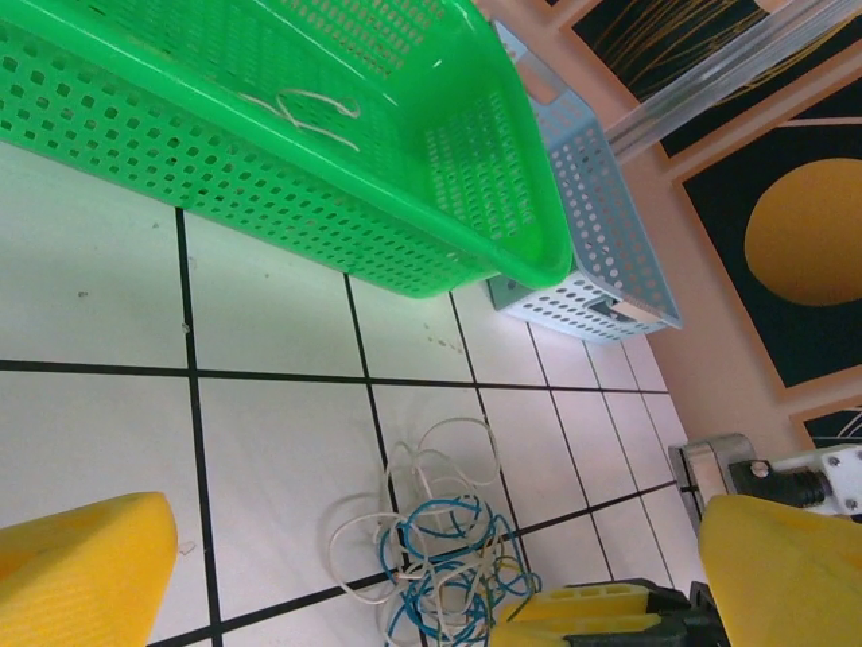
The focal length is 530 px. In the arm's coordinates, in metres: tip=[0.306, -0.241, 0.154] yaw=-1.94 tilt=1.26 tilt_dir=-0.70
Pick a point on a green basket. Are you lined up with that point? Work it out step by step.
Green basket: at (367, 77)
Going straight down, the gripper lands at: (121, 619)
Gap right in the image ≈ 0.048 m
Gap up in the image ≈ 0.384 m
Image right, in the arm's axes = (cos(yaw), sin(yaw)) = (cos(-1.94), sin(-1.94)) = (-0.361, -0.933)
Image up, in the arm's axes = (-sin(yaw), cos(yaw)) = (0.933, -0.361)
Move = gap right · image right + gap up · image up = 0.048 · (-0.361, -0.933) + 0.384 · (0.933, -0.361) = (0.341, -0.183) m
Goal = tip + move = (0.306, -0.241) + (0.341, -0.183) = (0.647, -0.424) m
Distance to move = √(0.341² + (-0.183)²) = 0.387 m
Lined up (within 0.02 m)? 0.387 ≥ 0.02, so no
